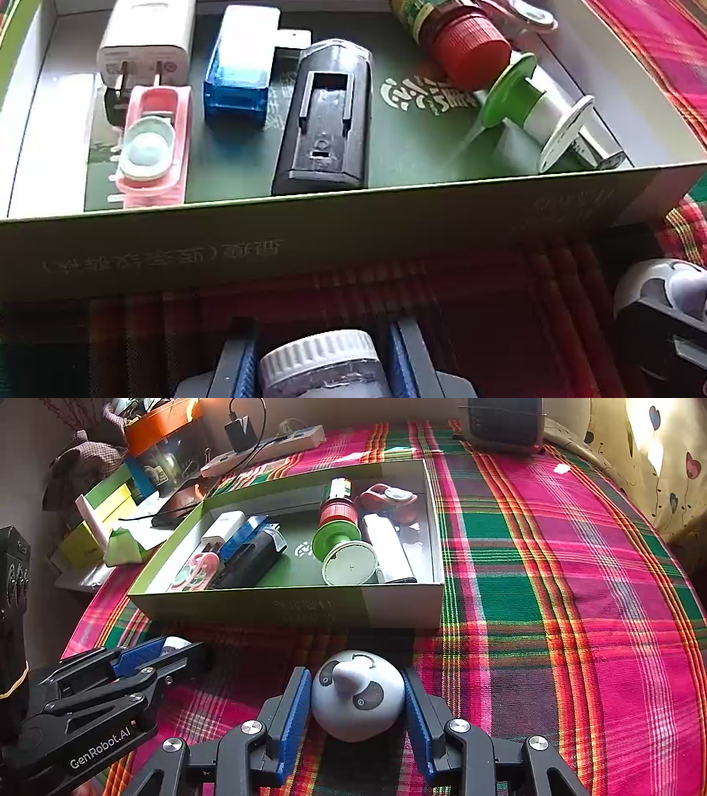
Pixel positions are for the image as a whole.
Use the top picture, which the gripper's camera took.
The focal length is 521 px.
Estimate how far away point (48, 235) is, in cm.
10.4
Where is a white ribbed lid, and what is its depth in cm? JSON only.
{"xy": [321, 354], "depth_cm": 10.3}
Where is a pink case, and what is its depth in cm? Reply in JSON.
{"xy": [153, 146], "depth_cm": 13.4}
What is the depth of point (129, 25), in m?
0.171
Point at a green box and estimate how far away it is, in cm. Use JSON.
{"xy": [238, 235], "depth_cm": 11.9}
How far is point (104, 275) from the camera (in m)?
0.121
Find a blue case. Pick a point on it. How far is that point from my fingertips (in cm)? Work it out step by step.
Where the fingertips would meet: at (318, 336), depth ≈ 13.1 cm
Blue case: at (241, 75), depth ≈ 16.8 cm
Ahead = object depth - fingertip depth = 16.8 - 13.1 = 3.7 cm
Right of the fingertips ≈ -2.5 cm
Down from the fingertips ≈ -7.6 cm
Straight-line distance = sqrt(ahead^2 + right^2 + down^2) = sqrt(3.7^2 + (-2.5)^2 + (-7.6)^2) = 8.8 cm
